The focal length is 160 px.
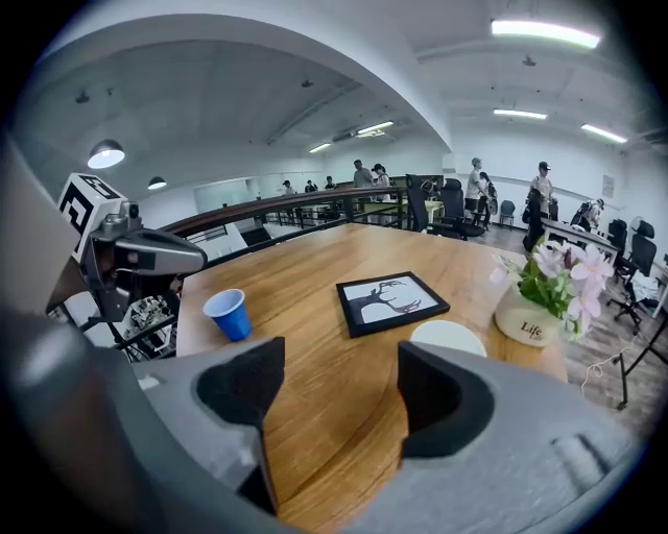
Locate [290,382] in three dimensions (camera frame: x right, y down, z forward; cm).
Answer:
(-6.5, 16.5, 18.2)

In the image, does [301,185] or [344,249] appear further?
[301,185]

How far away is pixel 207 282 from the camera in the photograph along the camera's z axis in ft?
1.510

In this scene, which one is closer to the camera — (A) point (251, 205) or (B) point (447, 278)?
(B) point (447, 278)

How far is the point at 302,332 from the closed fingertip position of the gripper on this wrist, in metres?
0.184

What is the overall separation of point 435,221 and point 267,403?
8.479 ft

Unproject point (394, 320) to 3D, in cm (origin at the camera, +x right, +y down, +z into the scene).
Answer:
(9.8, 10.2, 25.9)

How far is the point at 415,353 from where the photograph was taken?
0.230 feet

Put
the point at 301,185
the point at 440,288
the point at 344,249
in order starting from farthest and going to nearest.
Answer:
the point at 301,185 → the point at 344,249 → the point at 440,288

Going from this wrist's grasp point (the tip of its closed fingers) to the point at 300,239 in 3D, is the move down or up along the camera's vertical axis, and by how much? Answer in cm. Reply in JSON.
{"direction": "up", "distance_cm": 17.7}

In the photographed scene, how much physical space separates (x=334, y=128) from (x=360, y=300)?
625.4cm

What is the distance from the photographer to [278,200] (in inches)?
32.11

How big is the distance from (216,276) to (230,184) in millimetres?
5910

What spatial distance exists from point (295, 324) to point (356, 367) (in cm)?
13.9

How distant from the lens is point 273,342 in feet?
0.267

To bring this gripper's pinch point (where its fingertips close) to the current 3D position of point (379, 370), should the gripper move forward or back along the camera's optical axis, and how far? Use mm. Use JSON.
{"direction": "forward", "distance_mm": 83}

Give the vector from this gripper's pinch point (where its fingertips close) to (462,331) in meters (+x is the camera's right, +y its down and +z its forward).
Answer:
(0.137, 0.019, 0.025)

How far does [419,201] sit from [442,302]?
174.1 cm

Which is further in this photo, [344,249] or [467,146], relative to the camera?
[467,146]

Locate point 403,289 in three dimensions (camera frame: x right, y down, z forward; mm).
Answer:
(148, 61, 340)

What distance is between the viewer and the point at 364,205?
247.8 cm

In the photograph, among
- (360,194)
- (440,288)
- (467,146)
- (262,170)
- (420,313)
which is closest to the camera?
(420,313)

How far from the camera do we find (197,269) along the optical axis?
5.84 inches

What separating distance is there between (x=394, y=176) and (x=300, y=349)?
609.3cm

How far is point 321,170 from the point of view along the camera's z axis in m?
5.972

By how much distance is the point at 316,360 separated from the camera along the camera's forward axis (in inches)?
8.41

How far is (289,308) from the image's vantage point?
32.8 centimetres
